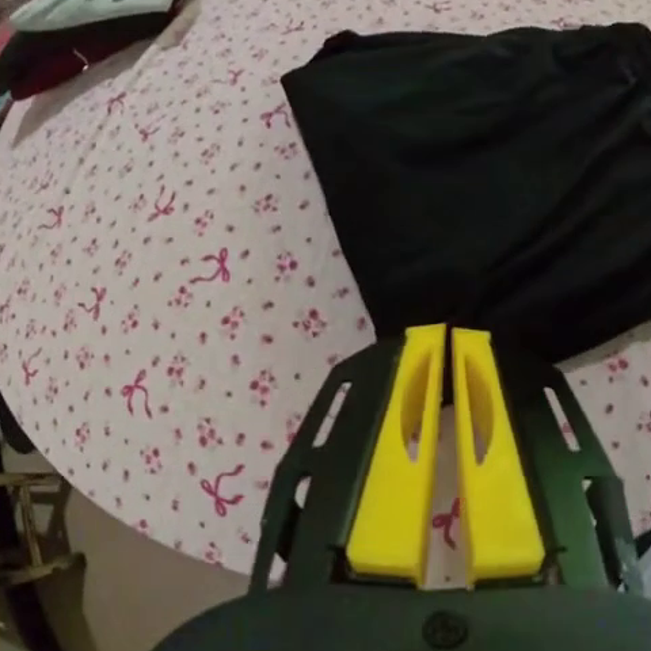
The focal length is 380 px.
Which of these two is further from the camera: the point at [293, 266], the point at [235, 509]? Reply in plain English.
The point at [293, 266] lies farther out.
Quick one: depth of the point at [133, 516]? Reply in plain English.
Depth: 0.265 meters.
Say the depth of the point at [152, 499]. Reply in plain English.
0.264 meters.
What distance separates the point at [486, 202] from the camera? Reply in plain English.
Estimated at 0.246 meters.
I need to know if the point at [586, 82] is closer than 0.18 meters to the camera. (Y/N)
N
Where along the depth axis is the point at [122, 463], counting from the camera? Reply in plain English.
It's roughly 0.278 meters from the lens.
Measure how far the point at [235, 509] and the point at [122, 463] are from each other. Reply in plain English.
roughly 0.106 meters
